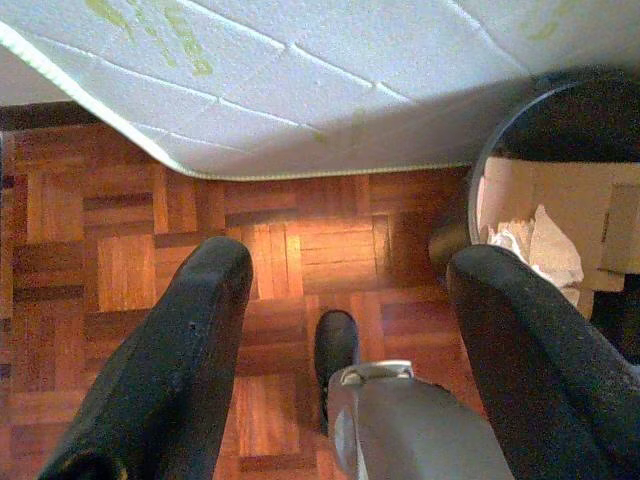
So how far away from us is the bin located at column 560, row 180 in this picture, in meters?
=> 0.502 meters.
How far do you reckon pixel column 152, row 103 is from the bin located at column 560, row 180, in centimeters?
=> 47.4 centimeters.
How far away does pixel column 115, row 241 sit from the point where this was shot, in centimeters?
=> 66.5 centimeters.
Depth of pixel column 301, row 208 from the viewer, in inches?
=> 26.3 inches.
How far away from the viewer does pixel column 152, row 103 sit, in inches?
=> 14.9 inches.
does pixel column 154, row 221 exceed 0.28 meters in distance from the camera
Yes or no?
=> Yes.
